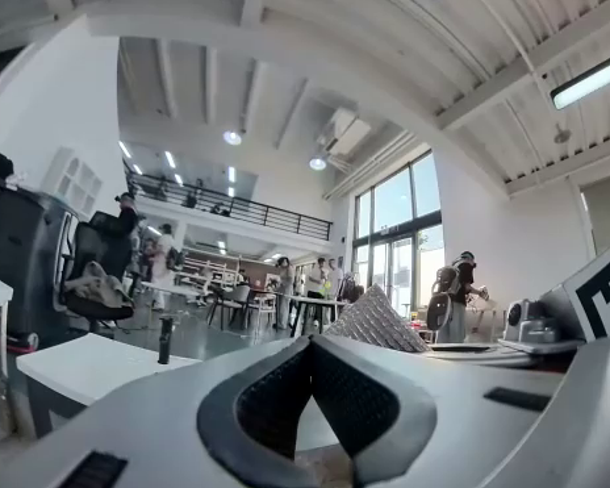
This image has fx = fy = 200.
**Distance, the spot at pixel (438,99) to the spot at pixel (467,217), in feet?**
approx 7.7 feet

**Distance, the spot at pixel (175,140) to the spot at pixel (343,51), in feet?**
approx 22.8 feet

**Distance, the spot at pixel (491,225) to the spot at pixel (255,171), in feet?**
approx 22.5 feet

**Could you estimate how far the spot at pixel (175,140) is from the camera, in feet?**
Close to 18.6 feet.

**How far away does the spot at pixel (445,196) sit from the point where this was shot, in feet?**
It's about 10.9 feet away.

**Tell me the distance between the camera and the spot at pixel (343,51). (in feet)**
The spot at pixel (343,51) sits about 3.6 feet away.

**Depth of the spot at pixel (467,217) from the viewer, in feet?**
Looks like 9.2 feet.

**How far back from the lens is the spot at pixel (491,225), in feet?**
Looks like 7.9 feet.

